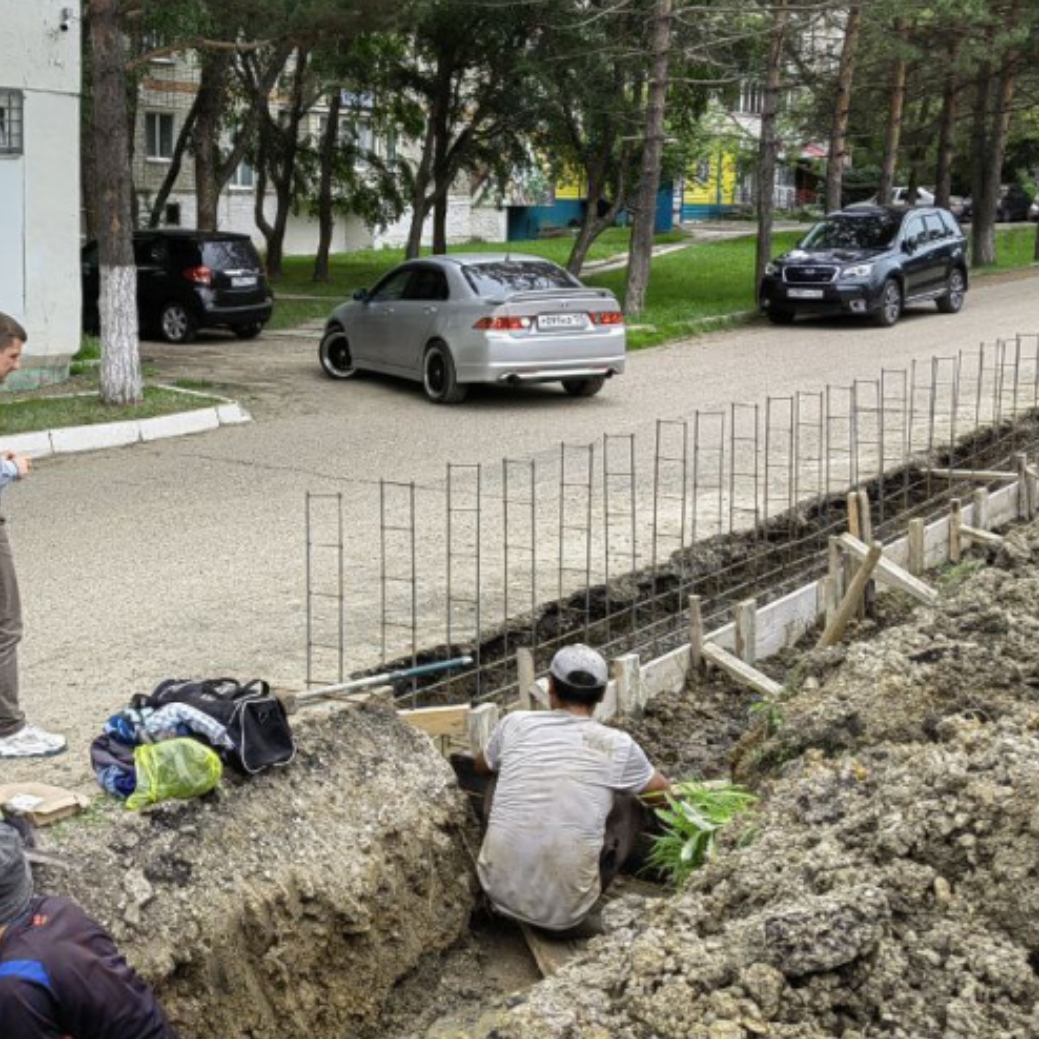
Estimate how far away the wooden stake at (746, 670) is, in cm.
723.8
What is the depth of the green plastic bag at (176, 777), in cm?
534.8
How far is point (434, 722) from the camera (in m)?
6.531
